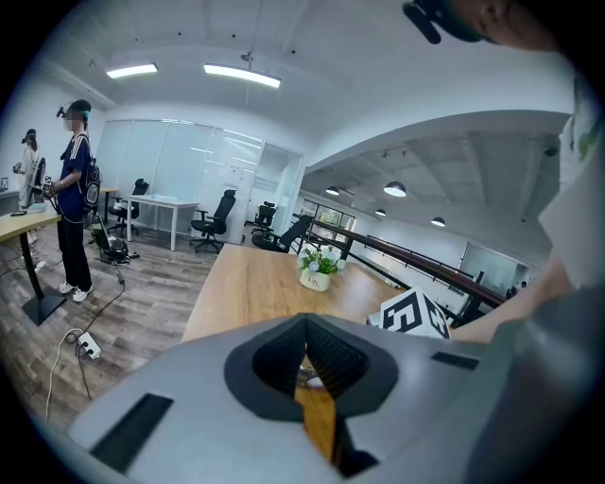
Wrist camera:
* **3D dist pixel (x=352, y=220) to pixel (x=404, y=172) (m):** 2.74
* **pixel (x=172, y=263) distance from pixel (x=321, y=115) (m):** 3.95
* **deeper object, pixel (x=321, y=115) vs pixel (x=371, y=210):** pixel (x=371, y=210)
